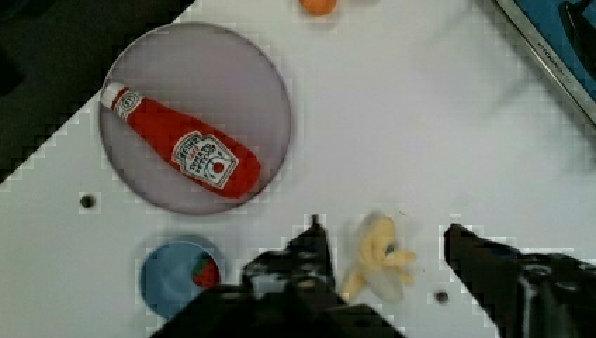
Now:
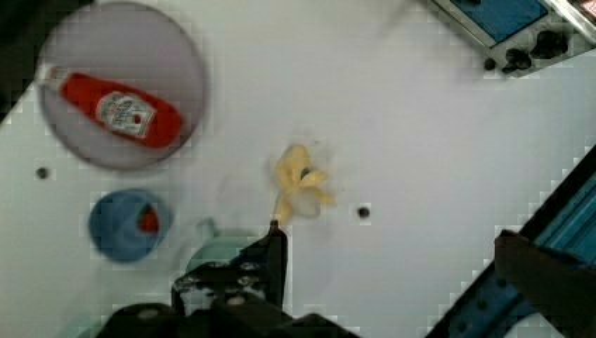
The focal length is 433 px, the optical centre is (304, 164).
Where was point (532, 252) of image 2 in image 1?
on the gripper
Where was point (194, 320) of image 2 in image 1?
on the gripper
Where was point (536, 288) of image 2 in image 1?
on the gripper
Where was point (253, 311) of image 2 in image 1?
on the gripper
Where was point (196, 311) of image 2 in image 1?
on the gripper
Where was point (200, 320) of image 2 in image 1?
on the gripper
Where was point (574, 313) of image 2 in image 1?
on the gripper
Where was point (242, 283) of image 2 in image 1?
on the gripper
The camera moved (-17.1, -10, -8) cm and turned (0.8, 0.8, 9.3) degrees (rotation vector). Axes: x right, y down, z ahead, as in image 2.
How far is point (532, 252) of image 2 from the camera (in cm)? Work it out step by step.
Match in image 1: it moves with the camera, so can't triangulate
Depth by eye ≈ 14.6 cm
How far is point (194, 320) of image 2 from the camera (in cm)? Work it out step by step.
Match in image 1: it moves with the camera, so can't triangulate
Depth by eye ≈ 9.9 cm
